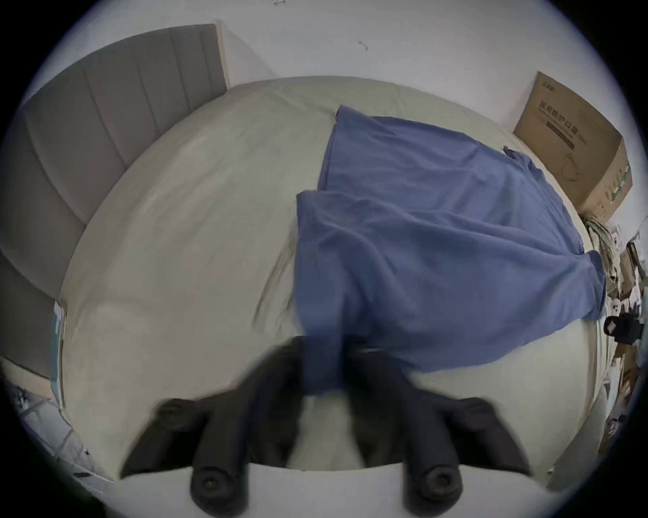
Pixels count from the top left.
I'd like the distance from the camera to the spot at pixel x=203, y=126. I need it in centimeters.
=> 28.4
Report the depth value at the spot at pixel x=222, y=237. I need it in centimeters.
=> 14.1
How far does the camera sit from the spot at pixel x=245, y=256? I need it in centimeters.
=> 13.3
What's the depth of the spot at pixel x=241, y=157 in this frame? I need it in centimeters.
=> 19.8
